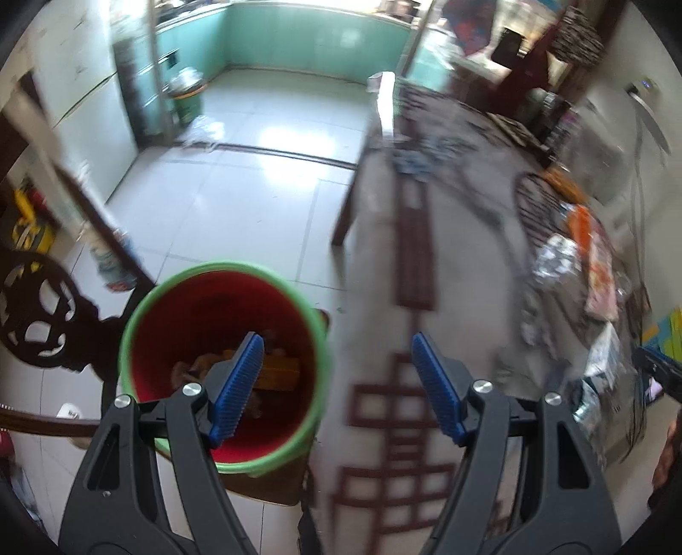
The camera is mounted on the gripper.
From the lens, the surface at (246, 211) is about one hundred thirteen centimetres away.
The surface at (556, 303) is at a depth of twenty-eight centimetres.
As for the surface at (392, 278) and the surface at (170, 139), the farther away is the surface at (170, 139).
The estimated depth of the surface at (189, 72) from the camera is one hundred fourteen centimetres.
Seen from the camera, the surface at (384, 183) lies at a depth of thirty-one centimetres.
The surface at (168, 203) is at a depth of one hundred seven centimetres.
